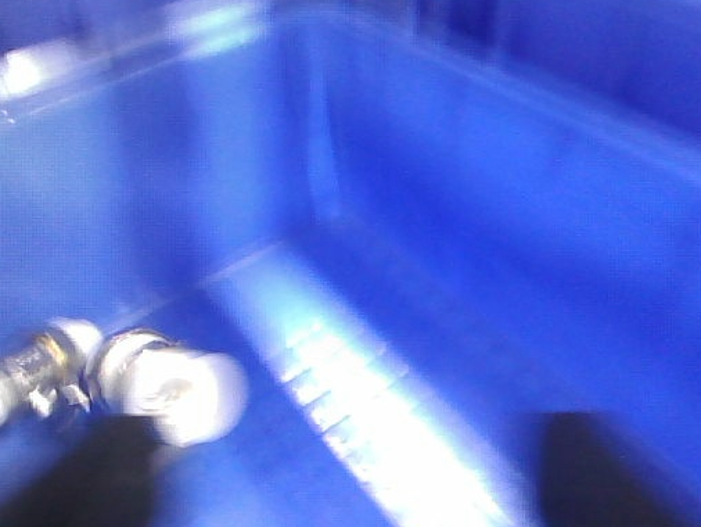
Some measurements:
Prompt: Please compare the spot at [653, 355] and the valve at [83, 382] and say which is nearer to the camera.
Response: the spot at [653, 355]

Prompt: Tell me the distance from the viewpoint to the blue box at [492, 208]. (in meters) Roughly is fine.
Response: 0.38 m

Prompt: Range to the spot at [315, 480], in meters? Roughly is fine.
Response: 0.37 m

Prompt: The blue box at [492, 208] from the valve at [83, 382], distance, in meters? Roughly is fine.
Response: 0.25 m

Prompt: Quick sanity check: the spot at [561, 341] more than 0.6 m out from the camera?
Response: no

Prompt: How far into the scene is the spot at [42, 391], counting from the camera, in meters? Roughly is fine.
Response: 0.38 m

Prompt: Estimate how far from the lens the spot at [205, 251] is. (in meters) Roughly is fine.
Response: 0.45 m

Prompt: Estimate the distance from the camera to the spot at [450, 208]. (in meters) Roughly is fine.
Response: 0.41 m

